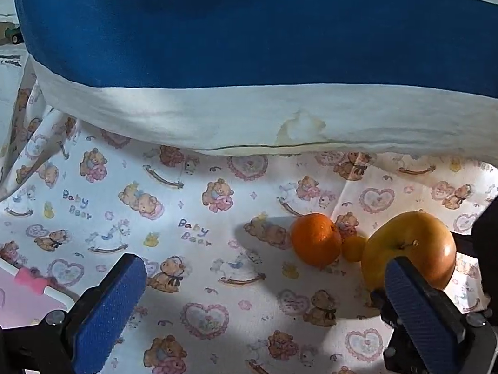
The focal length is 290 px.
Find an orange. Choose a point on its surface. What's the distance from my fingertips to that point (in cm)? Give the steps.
Where the fingertips would meet: pixel (262, 248), depth: about 13.1 cm
Orange: pixel (315, 236), depth: about 24.2 cm
Ahead = object depth - fingertip depth = 24.2 - 13.1 = 11.1 cm
Right of the fingertips: about 4.5 cm
Down from the fingertips: about 1.9 cm
Total distance = sqrt(ahead^2 + right^2 + down^2) = sqrt(11.1^2 + 4.5^2 + 1.9^2) = 12.1 cm
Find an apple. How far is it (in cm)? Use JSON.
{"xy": [418, 236], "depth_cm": 20.0}
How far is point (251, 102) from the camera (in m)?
0.168
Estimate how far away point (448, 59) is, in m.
0.142
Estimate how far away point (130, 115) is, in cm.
15.2
